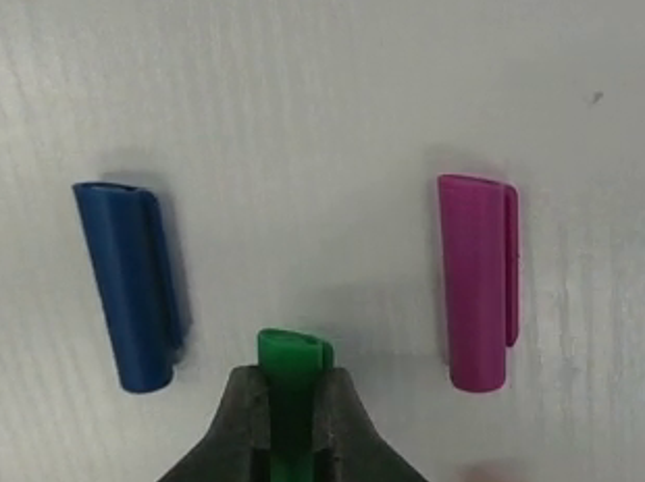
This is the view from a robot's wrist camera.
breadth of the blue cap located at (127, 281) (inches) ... 0.7
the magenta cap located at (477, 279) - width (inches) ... 0.6
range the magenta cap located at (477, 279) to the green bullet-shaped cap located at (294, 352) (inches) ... 1.4
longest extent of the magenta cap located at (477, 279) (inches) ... 1.6
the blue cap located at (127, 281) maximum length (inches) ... 1.6
